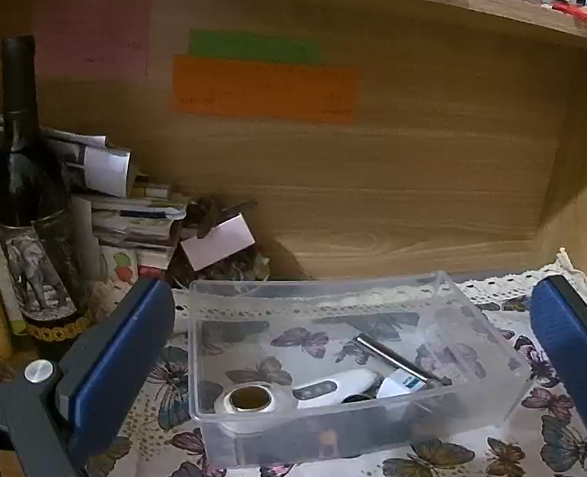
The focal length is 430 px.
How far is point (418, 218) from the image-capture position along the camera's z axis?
550mm

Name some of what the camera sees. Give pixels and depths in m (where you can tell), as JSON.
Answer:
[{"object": "dark wine bottle", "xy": [27, 195], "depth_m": 0.278}, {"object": "metal rod", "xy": [398, 360], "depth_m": 0.398}, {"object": "tape roll", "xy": [249, 400], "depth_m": 0.316}, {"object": "clear plastic bin", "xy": [483, 395]}]

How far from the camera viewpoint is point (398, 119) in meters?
0.48

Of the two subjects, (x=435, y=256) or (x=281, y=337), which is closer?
(x=281, y=337)

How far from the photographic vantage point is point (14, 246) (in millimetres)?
282

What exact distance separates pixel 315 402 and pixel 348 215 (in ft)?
0.86

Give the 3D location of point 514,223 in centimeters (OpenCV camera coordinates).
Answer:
(32.4, -1.3, 58.0)

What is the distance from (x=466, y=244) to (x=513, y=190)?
0.10 meters

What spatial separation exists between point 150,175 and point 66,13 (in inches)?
8.12

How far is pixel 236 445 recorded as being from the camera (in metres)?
0.28

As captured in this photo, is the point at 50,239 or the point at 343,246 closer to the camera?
the point at 50,239

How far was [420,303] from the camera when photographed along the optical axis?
46.3 centimetres

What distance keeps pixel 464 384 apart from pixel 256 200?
0.31 meters

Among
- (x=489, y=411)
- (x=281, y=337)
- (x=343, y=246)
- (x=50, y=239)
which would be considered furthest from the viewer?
(x=343, y=246)

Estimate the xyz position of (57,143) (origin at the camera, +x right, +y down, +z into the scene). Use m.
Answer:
(-0.200, -0.069, 0.318)

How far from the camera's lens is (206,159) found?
474mm

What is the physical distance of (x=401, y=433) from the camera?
1.004 ft

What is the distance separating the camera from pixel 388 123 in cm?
48.4
